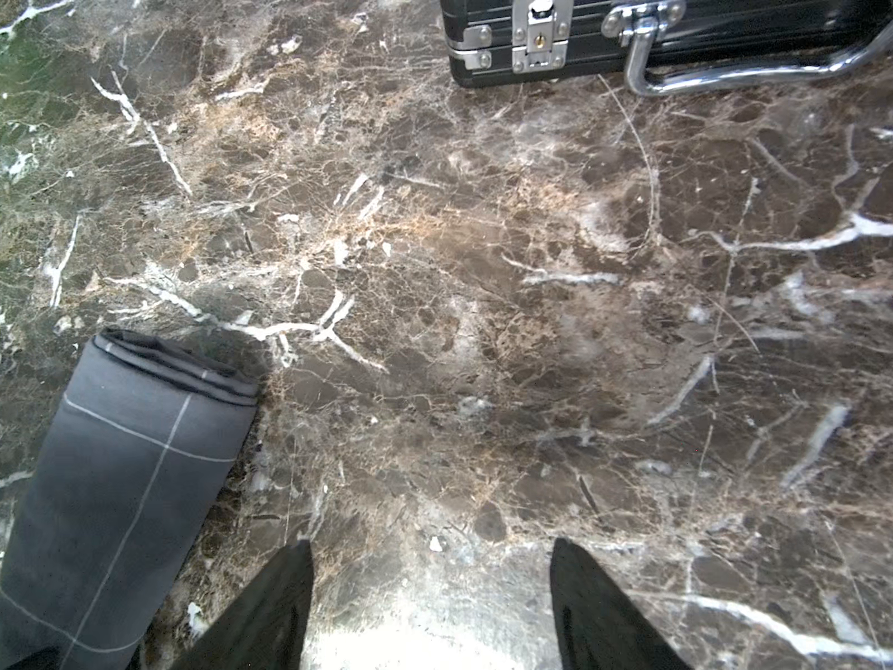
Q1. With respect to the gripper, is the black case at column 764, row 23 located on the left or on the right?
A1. Going by the photo, right.

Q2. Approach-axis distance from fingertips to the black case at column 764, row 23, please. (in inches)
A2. The black case at column 764, row 23: 6.4 in.

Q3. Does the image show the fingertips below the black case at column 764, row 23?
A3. Yes.

